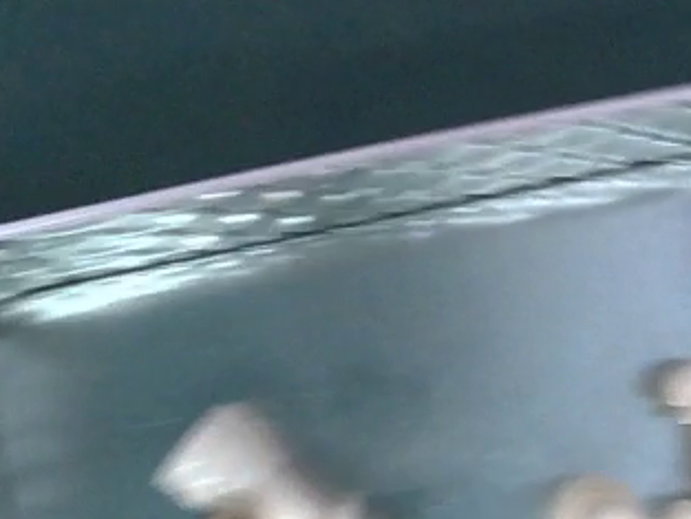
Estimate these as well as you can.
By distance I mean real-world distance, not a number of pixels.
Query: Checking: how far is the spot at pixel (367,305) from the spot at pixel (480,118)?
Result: 46 millimetres
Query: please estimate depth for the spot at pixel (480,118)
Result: 181 millimetres
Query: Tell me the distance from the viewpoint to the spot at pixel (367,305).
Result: 174 millimetres
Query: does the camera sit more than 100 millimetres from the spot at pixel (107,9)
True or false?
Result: true
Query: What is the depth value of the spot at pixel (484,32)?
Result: 184 millimetres
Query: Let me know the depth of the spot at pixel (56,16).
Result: 190 millimetres
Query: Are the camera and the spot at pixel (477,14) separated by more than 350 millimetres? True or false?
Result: false
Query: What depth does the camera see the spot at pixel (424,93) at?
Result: 183 millimetres
